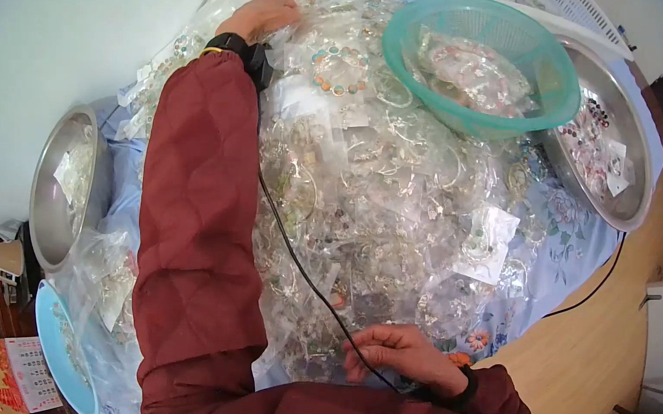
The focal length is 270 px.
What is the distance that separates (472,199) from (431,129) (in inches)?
3.82

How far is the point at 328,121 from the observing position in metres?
0.241

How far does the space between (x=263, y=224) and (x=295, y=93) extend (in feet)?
0.491

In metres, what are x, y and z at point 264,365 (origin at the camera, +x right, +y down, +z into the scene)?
(-0.095, 0.229, 0.321)

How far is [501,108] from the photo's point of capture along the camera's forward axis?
0.774ft

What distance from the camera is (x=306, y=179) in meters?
0.246

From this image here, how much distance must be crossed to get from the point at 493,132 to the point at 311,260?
0.246 metres

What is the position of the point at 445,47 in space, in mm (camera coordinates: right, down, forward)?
(157, -217, 287)

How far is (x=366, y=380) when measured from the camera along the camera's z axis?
0.277 m

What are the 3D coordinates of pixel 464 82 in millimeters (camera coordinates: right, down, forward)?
(154, -142, 251)

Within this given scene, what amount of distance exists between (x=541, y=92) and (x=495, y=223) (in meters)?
0.190

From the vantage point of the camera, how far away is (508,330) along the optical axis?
0.290 m

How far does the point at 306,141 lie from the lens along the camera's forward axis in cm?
25.4

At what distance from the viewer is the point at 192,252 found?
15.3 cm

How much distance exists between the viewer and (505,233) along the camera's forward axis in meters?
0.293

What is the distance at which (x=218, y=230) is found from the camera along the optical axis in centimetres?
17.1
